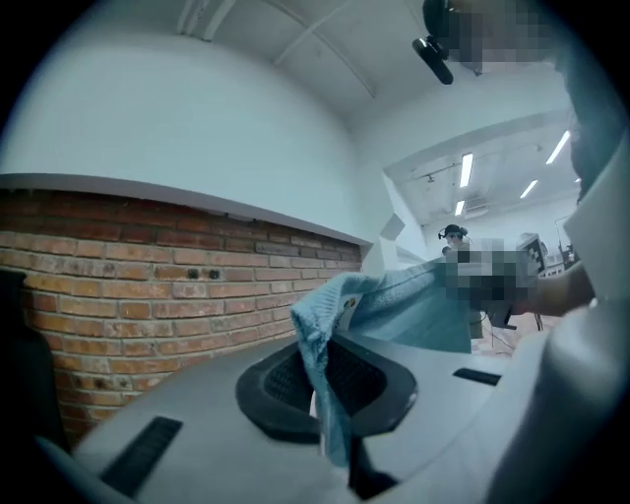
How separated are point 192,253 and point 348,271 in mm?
943

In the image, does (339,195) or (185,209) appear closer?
(185,209)

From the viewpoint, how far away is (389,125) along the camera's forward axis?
114.7cm

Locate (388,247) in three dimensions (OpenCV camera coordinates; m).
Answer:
(0.631, -0.068, 1.253)

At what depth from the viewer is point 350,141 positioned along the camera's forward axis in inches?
56.91

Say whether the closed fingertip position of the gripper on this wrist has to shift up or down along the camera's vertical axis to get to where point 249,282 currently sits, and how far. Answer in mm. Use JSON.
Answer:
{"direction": "down", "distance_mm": 54}

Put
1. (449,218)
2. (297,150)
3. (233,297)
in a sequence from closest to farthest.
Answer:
1. (233,297)
2. (297,150)
3. (449,218)

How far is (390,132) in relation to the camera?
115.1cm

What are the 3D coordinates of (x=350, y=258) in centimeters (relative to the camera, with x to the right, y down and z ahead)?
(25.7, 2.5, 113.4)

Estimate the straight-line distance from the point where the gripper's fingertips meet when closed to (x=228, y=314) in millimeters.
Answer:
515

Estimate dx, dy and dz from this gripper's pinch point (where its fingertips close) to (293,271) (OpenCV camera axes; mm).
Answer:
(-127, 26, 615)

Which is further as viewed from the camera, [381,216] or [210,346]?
[381,216]

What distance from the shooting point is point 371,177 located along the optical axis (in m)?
1.21

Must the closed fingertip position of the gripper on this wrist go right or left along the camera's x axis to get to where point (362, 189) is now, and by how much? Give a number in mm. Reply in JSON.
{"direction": "right", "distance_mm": 399}

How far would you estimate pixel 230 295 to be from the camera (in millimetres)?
492

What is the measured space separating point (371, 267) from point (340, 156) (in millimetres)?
975

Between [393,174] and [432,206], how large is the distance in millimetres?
3722

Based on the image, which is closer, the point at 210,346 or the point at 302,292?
the point at 210,346

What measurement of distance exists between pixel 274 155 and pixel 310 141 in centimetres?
41.3

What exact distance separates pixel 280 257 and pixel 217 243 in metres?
0.28

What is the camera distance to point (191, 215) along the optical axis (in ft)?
1.42

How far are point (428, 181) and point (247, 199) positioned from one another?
3.63m

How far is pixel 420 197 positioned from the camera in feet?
10.88

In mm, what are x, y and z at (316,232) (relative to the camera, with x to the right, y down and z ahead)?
(-7, -125, 822)

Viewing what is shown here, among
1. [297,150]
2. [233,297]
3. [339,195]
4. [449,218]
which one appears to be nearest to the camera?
[233,297]

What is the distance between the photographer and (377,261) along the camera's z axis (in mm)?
1157

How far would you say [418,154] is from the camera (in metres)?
1.03
